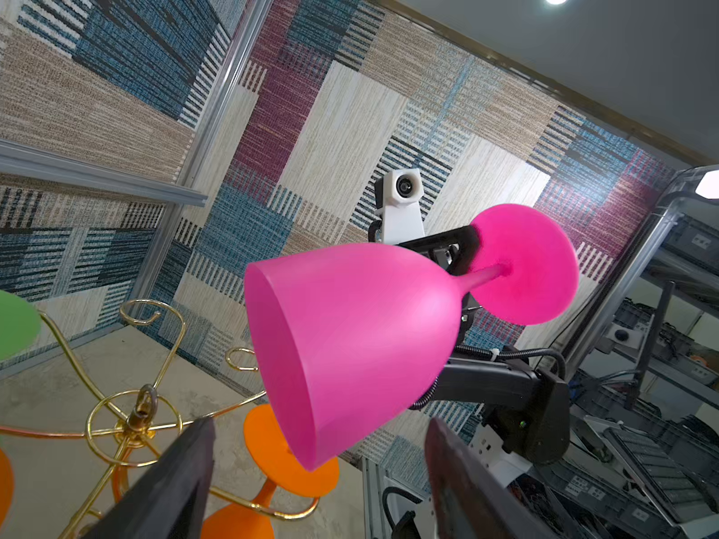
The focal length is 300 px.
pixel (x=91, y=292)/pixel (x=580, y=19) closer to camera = Pixel (x=91, y=292)
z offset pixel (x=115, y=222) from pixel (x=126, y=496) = 53 centimeters
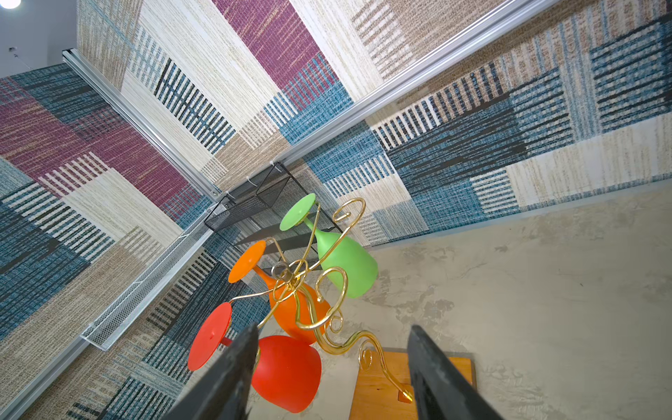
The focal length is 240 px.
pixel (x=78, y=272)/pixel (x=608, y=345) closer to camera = Pixel (x=608, y=345)
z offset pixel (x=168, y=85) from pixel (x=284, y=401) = 32 centimeters
